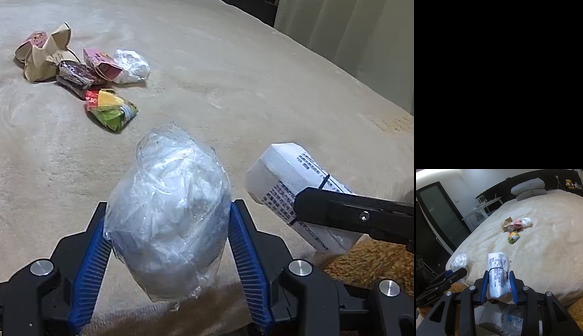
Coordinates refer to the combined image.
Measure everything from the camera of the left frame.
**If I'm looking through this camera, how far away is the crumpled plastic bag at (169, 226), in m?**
Somewhere near 0.094 metres.

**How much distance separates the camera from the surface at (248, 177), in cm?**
Somewhere near 17.7 centimetres.

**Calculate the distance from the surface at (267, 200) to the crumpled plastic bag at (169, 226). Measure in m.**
I get 0.091 metres.

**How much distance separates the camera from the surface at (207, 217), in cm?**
Estimated at 10.3 centimetres.

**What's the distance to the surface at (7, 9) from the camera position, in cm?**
Its depth is about 56.2 centimetres.

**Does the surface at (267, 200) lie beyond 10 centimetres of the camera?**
yes

